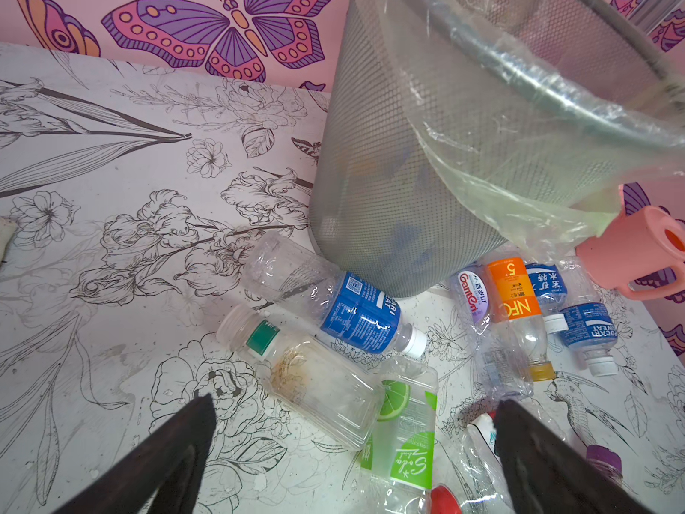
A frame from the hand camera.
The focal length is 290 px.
**Does the spot at pixel (13, 159) fall at a range of less than 100 mm from the camera?**
No.

**Quick one: the spot at pixel (205, 191) or the spot at pixel (492, 50), which is farther out from the camera? Answer in a sentence.**
Checking the spot at pixel (492, 50) against the spot at pixel (205, 191), the farther from the camera turns out to be the spot at pixel (205, 191).

**Let me know the depth of the spot at pixel (59, 200). Answer in a sentence.**
Along the camera's viewing axis, the spot at pixel (59, 200) is 321 mm out.

